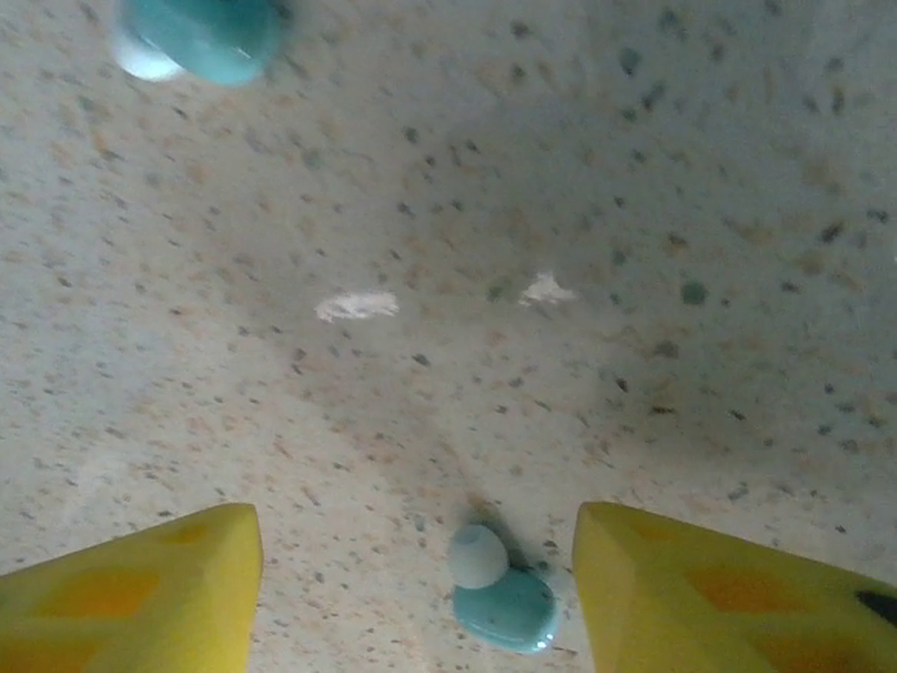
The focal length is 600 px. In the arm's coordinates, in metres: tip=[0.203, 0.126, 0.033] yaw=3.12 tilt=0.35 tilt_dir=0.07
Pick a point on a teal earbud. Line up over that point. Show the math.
Teal earbud: pixel (503, 600)
Where the gripper would land: (461, 432)
Error right in the image: about 0.012 m
Error up in the image: about -0.034 m
Image right, in the arm's axes = (cos(yaw), sin(yaw)) = (cos(3.12), sin(3.12)) = (-1.000, 0.022)
Image up, in the arm's axes = (-sin(yaw), cos(yaw)) = (-0.022, -1.000)
Move = error right * image right + error up * image up = 0.012 * (-1.000, 0.022) + (-0.034) * (-0.022, -1.000) = (-0.011, 0.034) m
New position = tip + move = (0.203, 0.126) + (-0.011, 0.034) = (0.192, 0.160) m
Length of the move = sqrt((-0.011)^2 + 0.034^2) = 0.036 m
Lined up already (within 0.02 m)? 0.036 >= 0.02, so no
